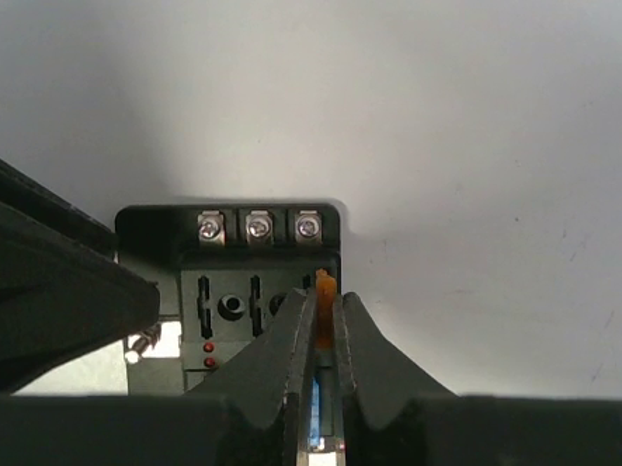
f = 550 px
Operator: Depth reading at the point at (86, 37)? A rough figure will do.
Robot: 17 centimeters
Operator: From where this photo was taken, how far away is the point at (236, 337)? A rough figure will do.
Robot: 16 centimeters
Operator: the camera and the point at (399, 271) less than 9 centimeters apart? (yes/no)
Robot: no
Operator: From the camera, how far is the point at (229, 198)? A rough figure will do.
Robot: 17 centimeters
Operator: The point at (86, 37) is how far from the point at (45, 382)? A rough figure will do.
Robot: 11 centimeters
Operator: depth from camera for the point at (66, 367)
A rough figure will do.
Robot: 19 centimeters
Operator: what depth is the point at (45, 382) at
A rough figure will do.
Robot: 19 centimeters
